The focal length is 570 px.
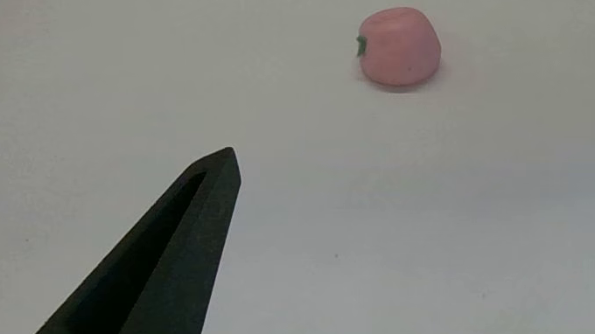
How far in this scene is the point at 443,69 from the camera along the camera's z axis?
16.75 inches

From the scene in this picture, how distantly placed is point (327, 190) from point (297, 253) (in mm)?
51

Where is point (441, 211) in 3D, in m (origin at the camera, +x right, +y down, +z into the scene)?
(0.084, 0.026, 0.322)

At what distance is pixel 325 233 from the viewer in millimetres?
321

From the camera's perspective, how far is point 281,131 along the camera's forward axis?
0.394 metres

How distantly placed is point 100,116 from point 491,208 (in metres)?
0.281

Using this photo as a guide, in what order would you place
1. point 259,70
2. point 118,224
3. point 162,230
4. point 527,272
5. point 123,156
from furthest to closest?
point 259,70
point 123,156
point 118,224
point 527,272
point 162,230

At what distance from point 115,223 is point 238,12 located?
25.0cm

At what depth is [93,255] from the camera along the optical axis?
0.334 metres

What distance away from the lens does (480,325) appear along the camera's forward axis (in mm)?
264

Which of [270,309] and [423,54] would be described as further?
[423,54]

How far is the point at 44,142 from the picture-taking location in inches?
16.41

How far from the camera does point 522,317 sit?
0.861ft

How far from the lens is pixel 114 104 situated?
441 millimetres

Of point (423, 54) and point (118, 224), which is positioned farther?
point (423, 54)

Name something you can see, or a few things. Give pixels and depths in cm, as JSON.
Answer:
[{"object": "peach", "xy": [400, 46], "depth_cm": 39.7}]

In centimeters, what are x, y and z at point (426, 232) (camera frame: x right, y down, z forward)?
(7.3, 3.7, 31.2)

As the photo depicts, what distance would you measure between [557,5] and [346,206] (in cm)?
30.0
